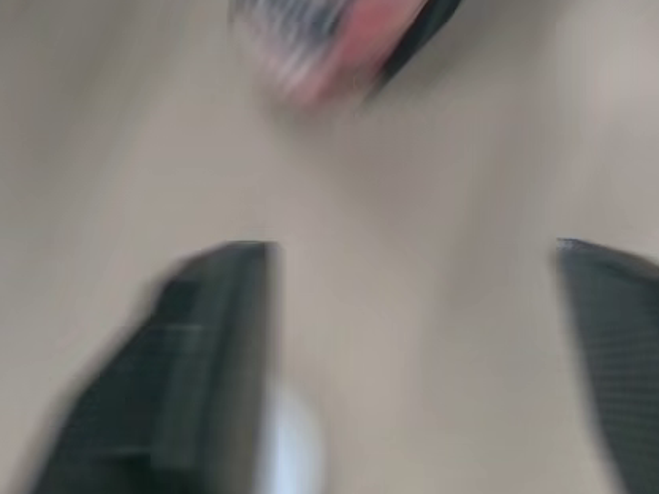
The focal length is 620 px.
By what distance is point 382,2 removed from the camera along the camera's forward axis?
0.567ft

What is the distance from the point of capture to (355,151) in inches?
9.36

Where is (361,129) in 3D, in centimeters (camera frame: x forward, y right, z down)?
(24.0, 1.3, -4.6)

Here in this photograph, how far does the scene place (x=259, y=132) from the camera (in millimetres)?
237

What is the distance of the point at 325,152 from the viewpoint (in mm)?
237

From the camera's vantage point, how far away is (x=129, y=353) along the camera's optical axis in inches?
2.62

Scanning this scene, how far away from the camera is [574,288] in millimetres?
96

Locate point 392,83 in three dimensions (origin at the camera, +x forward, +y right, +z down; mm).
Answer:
(244, 25, -66)

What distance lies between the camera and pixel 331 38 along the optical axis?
19.1 cm

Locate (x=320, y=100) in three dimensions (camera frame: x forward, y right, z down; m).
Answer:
(0.236, -0.003, -0.057)

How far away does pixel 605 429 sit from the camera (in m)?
0.083

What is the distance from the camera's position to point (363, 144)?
23.8cm
